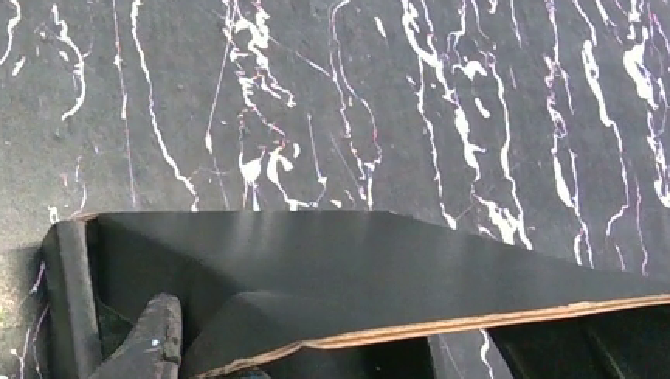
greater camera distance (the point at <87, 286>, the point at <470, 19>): the point at <470, 19>
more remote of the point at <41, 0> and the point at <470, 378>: the point at <470, 378>
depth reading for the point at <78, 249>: 18 cm
